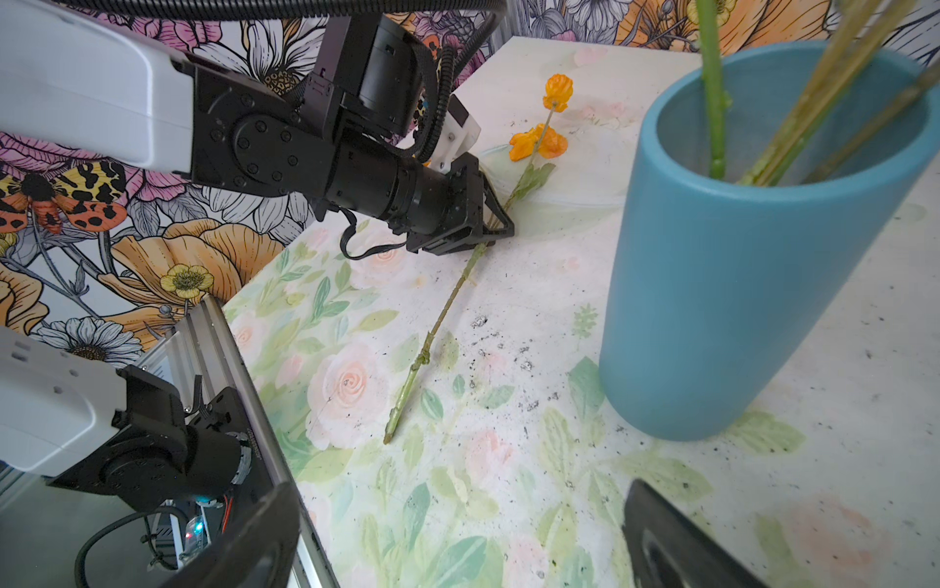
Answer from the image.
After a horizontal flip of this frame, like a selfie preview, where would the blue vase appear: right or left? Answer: Left
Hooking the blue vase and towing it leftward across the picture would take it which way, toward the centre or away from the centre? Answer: Toward the centre
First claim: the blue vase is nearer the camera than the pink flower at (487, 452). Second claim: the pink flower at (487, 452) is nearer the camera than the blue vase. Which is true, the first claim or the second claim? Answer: The first claim
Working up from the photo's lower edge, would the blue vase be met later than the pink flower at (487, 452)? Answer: Yes
